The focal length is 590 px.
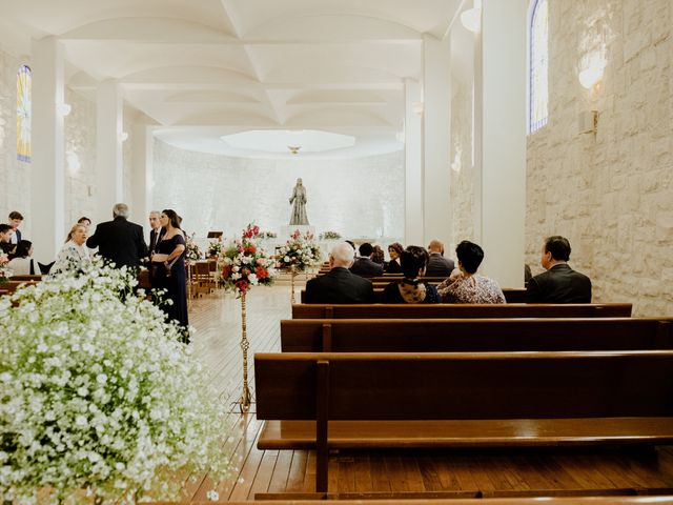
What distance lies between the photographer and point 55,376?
111 centimetres

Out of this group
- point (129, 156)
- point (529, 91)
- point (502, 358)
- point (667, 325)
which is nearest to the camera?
point (502, 358)

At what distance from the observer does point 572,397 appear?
2418 millimetres

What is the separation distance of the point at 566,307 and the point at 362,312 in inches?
54.6

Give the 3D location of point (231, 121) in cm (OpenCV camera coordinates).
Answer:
(-288, -361, 1614)

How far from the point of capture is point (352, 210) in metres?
22.3

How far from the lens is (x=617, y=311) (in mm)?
3898

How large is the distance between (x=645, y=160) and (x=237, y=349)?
4.41 metres

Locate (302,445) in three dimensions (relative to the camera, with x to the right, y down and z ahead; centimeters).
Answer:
(-15, 82, 249)

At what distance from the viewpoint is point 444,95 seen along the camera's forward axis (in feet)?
31.9

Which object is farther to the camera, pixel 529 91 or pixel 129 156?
pixel 129 156

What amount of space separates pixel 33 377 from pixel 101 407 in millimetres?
142

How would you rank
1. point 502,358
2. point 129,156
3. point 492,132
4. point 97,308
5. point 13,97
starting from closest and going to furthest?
point 97,308
point 502,358
point 492,132
point 13,97
point 129,156

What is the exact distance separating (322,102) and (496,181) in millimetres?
9539

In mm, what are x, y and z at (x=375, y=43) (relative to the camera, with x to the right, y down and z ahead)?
(680, -3597, 10094)

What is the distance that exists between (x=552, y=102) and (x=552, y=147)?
0.57 m

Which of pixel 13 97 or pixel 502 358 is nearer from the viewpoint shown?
pixel 502 358

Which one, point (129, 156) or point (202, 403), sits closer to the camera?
point (202, 403)

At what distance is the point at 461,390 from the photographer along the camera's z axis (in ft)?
7.75

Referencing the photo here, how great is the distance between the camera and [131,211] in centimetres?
1606

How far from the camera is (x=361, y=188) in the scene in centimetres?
2212

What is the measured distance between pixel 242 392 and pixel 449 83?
6959mm

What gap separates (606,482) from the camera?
2.87 meters
